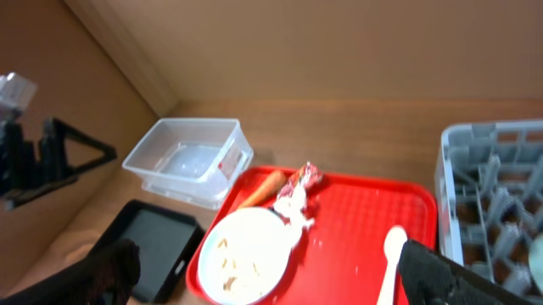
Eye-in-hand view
Is the gripper more to the left than the red serving tray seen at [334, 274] is? True or false?
Answer: True
How far across, left or right, is the white spoon seen at [396, 236] from the jaws? Give it in m.
Answer: 0.200 m to the right
How far is the white spoon seen at [396, 236] beyond where the jaws currently end, along the gripper axis? Give it in m.
Answer: Approximately 0.267 m
